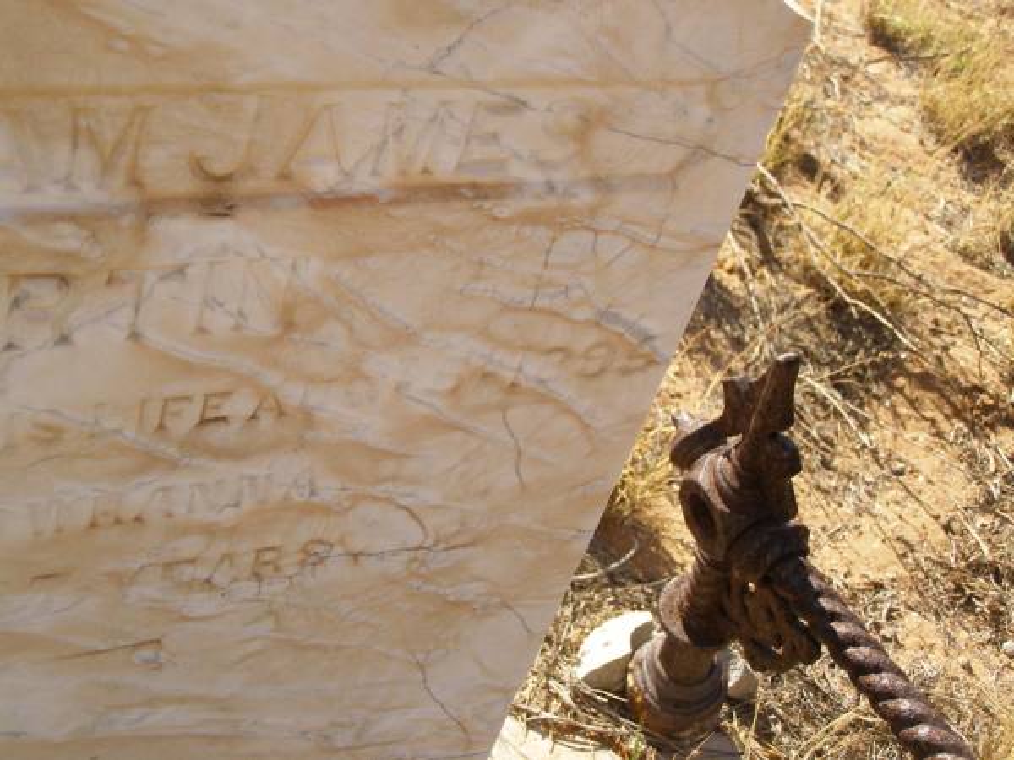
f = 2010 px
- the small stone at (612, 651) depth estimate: 238.2cm
